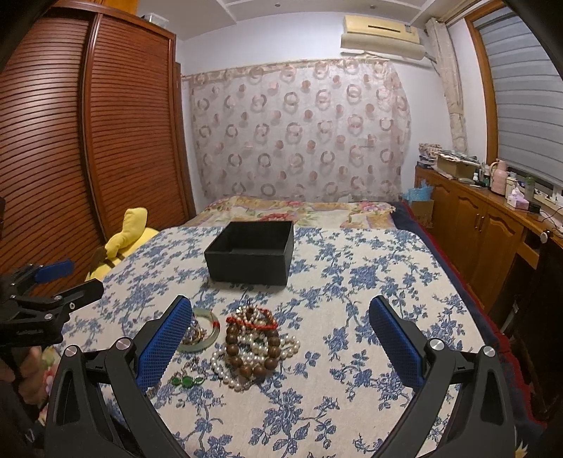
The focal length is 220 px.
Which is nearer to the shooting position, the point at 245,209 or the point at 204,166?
the point at 245,209

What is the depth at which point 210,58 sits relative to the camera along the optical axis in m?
1.702

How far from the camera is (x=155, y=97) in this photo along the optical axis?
950mm

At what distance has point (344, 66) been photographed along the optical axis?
1.586 metres

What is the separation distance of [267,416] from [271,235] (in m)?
0.324

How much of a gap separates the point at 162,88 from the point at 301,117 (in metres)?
1.355

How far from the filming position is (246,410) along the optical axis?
0.156 meters

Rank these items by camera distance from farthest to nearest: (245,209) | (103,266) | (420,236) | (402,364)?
(245,209) → (420,236) → (103,266) → (402,364)

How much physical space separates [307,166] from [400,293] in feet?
6.591

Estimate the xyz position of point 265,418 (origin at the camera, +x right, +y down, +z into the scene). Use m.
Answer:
(-0.014, 0.166, 0.148)

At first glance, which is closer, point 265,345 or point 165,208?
point 265,345

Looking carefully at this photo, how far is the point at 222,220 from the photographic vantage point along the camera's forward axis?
130.9 cm

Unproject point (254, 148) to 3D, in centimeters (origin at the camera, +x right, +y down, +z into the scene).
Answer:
(-27.3, -92.4, 211.3)

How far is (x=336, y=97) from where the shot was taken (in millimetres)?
1757

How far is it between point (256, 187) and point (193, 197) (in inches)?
29.17

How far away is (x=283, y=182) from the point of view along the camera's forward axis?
7.297 feet

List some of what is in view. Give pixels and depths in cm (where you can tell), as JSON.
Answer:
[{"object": "open black box", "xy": [252, 252]}, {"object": "louvred wardrobe", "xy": [88, 140]}, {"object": "jade bangle", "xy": [206, 334]}, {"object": "green pendant", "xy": [186, 381], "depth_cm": 18.2}, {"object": "wooden cabinet", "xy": [485, 240]}]

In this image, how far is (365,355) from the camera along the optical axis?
0.664ft
